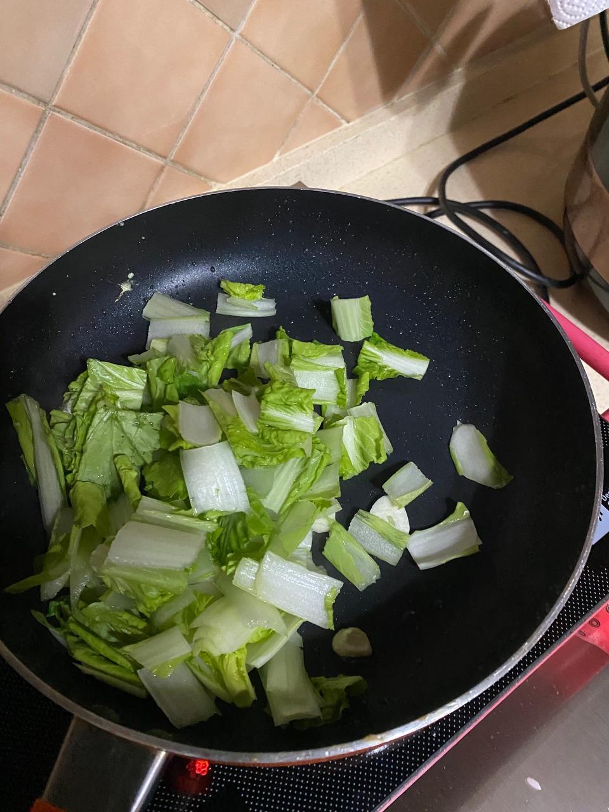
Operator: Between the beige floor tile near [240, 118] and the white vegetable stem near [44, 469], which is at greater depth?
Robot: The beige floor tile
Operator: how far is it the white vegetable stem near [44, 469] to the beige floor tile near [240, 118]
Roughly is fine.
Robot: 26 centimeters
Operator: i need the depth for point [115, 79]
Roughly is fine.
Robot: 46 centimeters
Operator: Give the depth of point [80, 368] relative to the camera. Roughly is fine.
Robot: 50 centimeters
